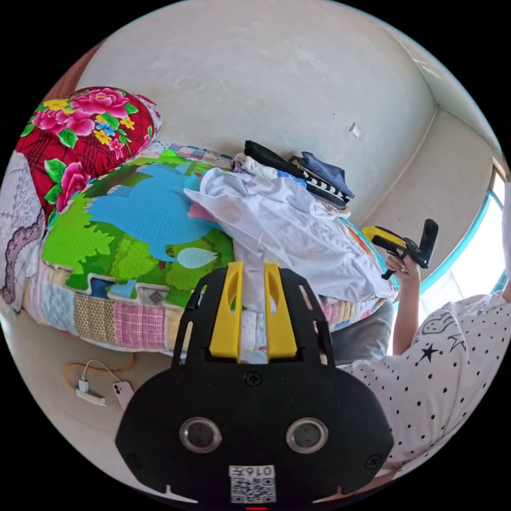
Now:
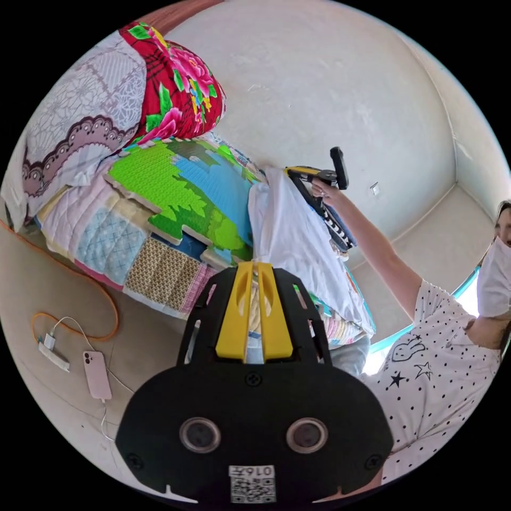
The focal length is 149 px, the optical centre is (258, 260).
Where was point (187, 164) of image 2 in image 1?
[103, 202]
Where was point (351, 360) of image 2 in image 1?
[373, 334]
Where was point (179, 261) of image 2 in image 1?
[98, 306]
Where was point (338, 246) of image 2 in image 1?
[333, 203]
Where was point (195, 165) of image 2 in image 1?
[112, 197]
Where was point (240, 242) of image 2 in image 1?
[151, 263]
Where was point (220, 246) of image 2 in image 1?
[125, 279]
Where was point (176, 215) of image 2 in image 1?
[83, 267]
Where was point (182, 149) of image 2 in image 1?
[103, 186]
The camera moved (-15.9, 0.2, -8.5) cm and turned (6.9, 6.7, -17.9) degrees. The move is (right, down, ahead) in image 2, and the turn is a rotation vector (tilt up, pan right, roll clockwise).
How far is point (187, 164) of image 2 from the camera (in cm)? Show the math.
In image 1: (103, 202)
Lens distortion: too large to triangulate
Estimated depth: about 27.1 cm
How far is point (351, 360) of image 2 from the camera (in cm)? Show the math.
In image 1: (373, 334)
Lens distortion: too large to triangulate
Estimated depth: about 54.4 cm
